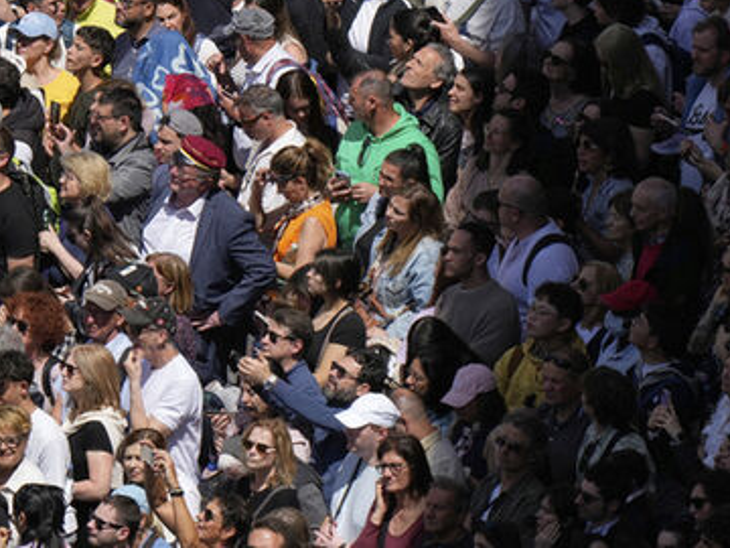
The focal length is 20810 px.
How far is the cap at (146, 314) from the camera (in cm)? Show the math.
Edge pixels: (124, 318), (174, 318)
True size ≈ 22.8 cm
Apparent size = 174 − 124 = 50 px
Depth = focal length × true size ÷ apparent size = 20810 × 22.8 ÷ 50 = 9489.4 cm
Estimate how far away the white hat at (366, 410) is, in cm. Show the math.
Edge pixels: (334, 413), (398, 412)
True size ≈ 28.3 cm
Apparent size = √((398 − 334)² + (413 − 412)²) = 64 px
Depth = focal length × true size ÷ apparent size = 20810 × 28.3 ÷ 64 = 9201.9 cm
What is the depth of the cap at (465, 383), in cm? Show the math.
Edge pixels: (440, 402), (494, 374)
True size ≈ 26.1 cm
Apparent size = √((494 − 440)² + (402 − 374)²) = 61 px
Depth = focal length × true size ÷ apparent size = 20810 × 26.1 ÷ 61 = 8904.0 cm
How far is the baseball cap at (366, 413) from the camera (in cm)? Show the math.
Edge pixels: (334, 414), (398, 412)
True size ≈ 28.3 cm
Apparent size = √((398 − 334)² + (414 − 412)²) = 64 px
Depth = focal length × true size ÷ apparent size = 20810 × 28.3 ÷ 64 = 9201.9 cm
